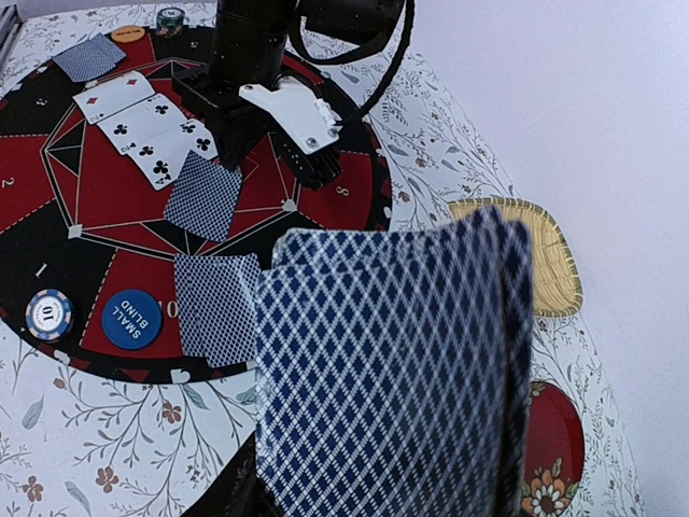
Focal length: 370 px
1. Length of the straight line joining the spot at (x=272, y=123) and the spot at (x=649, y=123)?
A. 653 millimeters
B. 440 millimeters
B
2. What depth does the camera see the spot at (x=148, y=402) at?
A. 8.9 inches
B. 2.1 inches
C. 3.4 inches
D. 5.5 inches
A
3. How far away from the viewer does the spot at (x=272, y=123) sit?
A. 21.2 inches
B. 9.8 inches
B
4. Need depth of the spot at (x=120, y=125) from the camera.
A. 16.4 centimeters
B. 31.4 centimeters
B
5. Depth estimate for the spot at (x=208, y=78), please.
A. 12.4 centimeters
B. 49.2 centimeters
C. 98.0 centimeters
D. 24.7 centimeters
D
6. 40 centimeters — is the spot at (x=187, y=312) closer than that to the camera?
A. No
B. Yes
B
